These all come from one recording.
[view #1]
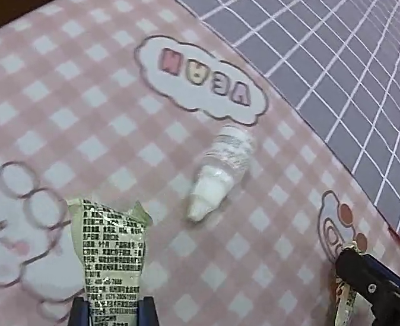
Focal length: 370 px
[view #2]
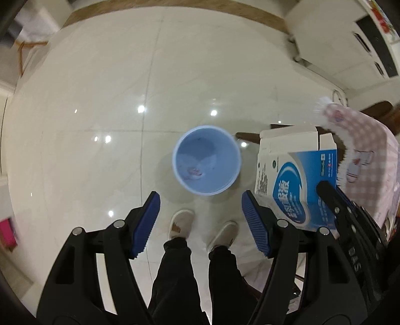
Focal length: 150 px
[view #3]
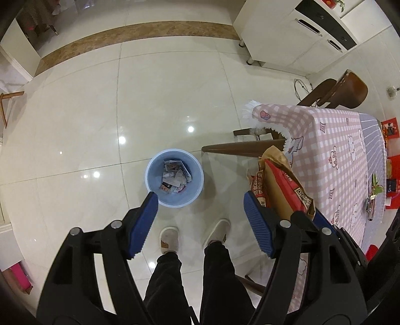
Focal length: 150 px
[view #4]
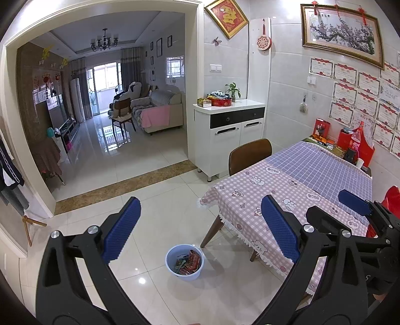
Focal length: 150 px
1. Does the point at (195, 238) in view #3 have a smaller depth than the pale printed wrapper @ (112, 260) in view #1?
No.
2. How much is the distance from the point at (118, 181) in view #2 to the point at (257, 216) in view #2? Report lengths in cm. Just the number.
78.3
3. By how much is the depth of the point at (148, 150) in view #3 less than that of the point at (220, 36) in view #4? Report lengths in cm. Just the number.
55.8
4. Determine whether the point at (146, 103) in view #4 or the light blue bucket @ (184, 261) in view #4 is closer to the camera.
light blue bucket @ (184, 261) in view #4
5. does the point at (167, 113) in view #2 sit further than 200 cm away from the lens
No.
